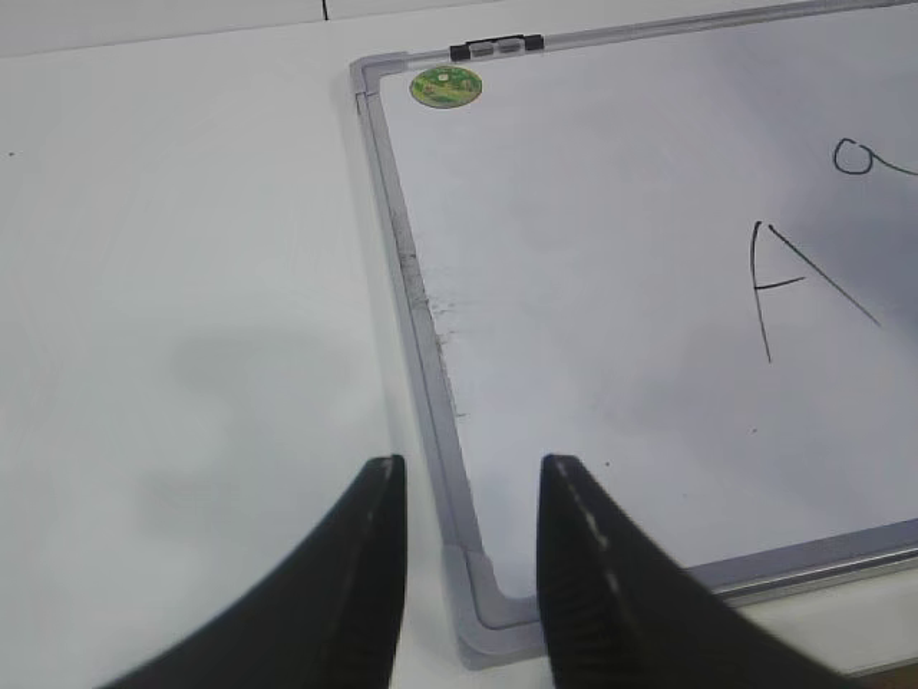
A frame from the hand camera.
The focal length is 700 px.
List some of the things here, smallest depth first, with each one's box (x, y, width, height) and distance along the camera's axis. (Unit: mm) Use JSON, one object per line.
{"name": "whiteboard with gray frame", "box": [354, 1, 564, 664], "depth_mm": 423}
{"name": "green oval magnet", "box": [410, 66, 72, 43], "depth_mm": 540}

